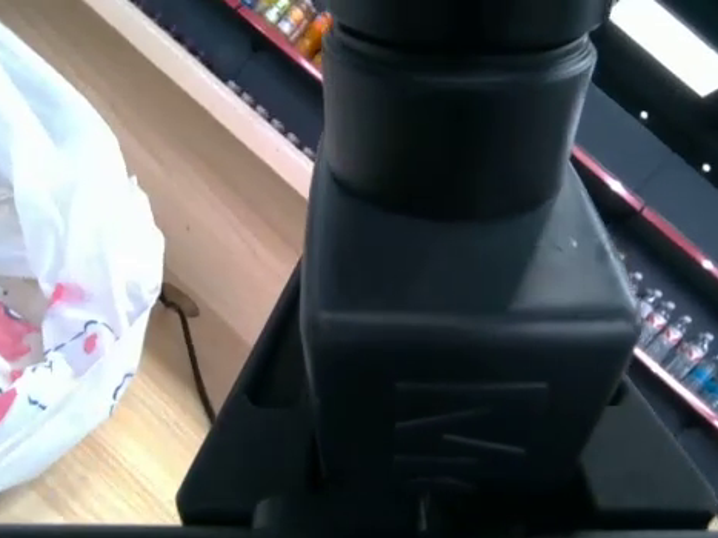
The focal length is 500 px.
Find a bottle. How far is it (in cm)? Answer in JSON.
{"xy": [695, 348], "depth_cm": 194.5}
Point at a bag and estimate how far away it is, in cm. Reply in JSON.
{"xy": [29, 240], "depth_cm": 31.4}
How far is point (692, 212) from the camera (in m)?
2.04
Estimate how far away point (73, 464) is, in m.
0.26
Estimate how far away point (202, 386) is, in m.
0.39
